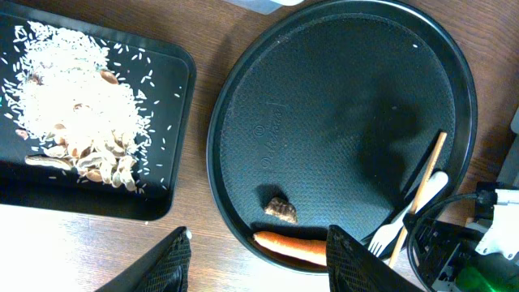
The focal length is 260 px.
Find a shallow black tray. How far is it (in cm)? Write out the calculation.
Position in the image: (349, 85)
Edge pixels: (216, 200), (459, 49)
Apparent size = sqrt((459 - 216)^2 + (200 - 49)^2) = 286 px
Real size ≈ 35.1 cm
Distance from the camera = focal length * real size / apparent size = 260 * 35.1 / 286 = 31.9 cm
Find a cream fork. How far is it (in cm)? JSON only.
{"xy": [386, 234], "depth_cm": 38.9}
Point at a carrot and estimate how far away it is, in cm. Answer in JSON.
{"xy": [305, 250], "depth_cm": 34.7}
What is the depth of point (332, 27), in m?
0.302
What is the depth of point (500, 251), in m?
0.271
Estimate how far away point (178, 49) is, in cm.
27.4
